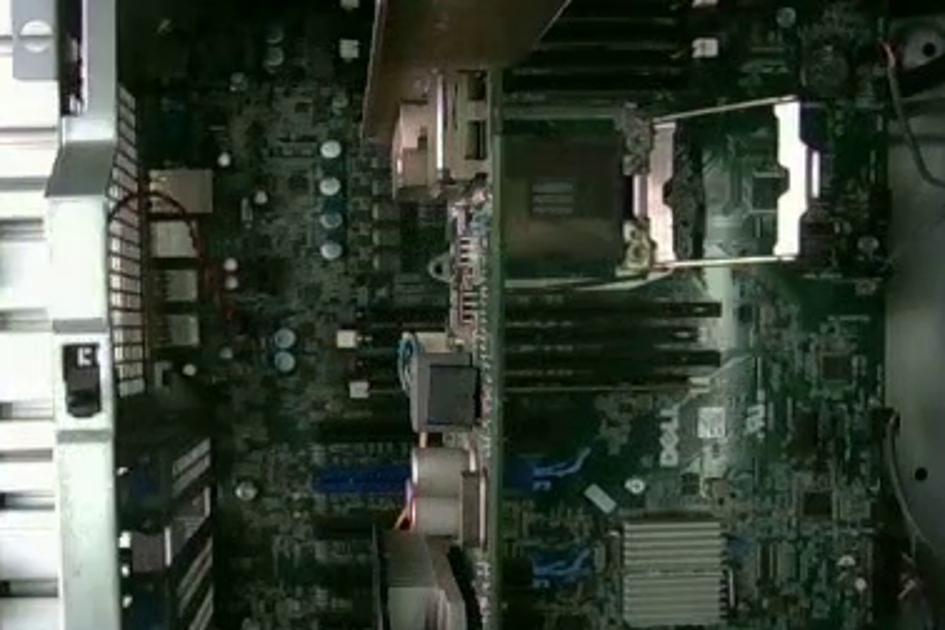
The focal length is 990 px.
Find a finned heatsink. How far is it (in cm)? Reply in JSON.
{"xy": [671, 568], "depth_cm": 41.5}
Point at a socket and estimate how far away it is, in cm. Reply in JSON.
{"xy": [711, 181], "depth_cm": 41.0}
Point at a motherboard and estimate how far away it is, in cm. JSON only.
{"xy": [698, 428], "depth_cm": 41.7}
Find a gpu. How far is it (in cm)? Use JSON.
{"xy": [448, 406], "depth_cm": 14.3}
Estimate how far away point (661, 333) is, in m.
0.412
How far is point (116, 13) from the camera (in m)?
0.274
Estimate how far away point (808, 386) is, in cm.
41.7
